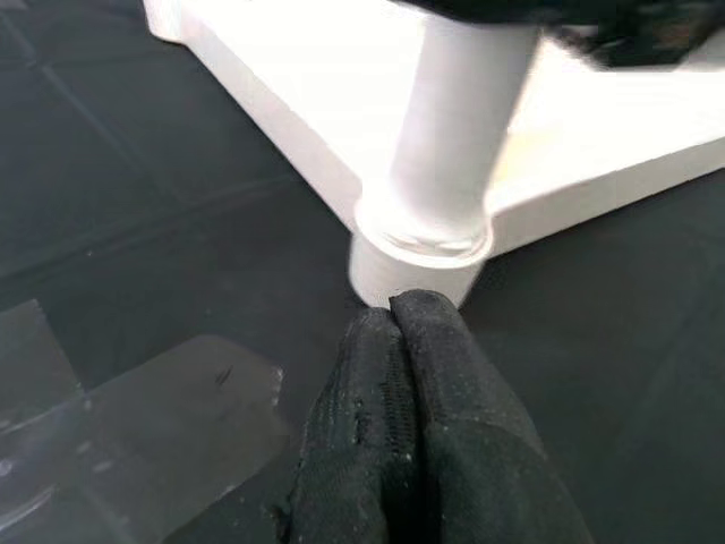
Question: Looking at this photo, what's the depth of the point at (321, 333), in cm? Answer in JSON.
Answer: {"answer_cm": 17.6}

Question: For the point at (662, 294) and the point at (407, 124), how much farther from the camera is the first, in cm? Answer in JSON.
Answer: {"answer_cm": 8.4}

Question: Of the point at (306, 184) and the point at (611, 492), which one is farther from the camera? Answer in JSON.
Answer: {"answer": "point at (306, 184)"}

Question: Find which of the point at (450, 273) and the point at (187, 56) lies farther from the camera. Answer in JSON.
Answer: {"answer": "point at (187, 56)"}

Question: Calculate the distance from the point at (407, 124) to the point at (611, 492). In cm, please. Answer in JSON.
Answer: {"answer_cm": 13.5}

